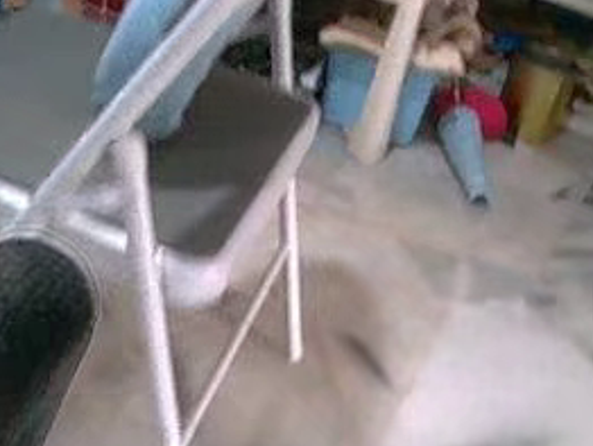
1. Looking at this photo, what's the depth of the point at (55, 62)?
About 91.9 centimetres.
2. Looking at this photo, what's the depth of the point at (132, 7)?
About 76.4 centimetres.
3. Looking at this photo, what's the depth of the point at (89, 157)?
About 66.3 centimetres.
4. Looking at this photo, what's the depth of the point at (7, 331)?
About 8.0 centimetres.
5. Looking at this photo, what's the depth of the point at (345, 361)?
About 127.3 centimetres.
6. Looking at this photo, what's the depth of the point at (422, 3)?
About 160.0 centimetres.
